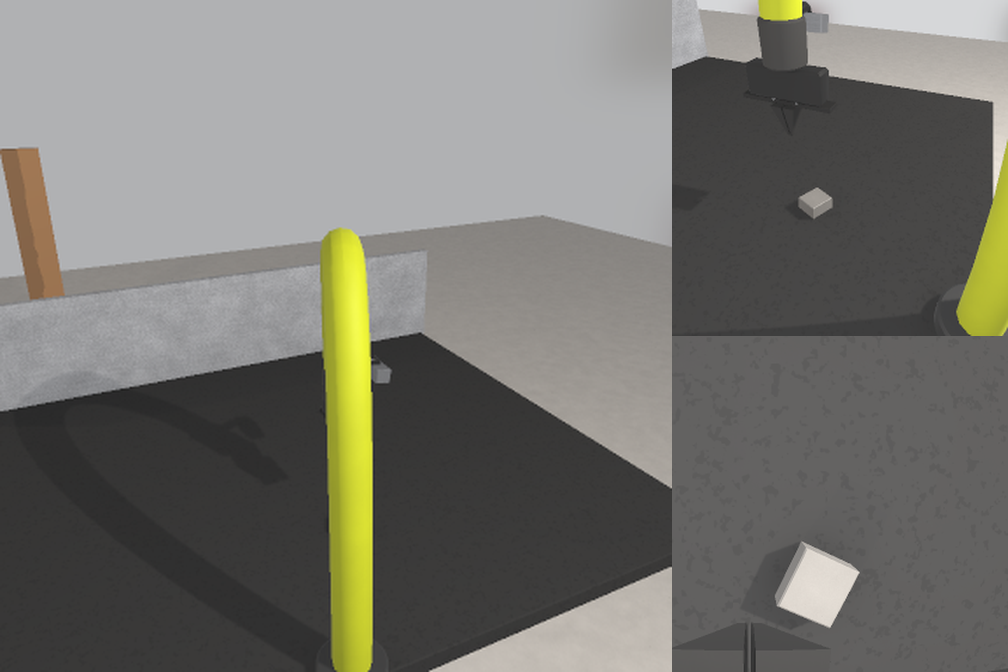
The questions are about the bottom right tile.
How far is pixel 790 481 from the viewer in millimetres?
243

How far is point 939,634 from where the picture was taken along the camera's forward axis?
0.909 ft

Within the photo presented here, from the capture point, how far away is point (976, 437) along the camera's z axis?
26.9 cm

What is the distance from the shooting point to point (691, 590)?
0.235 meters

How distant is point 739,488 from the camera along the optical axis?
0.775 feet

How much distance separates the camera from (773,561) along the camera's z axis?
0.245 m

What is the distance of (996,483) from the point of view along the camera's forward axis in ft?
0.905
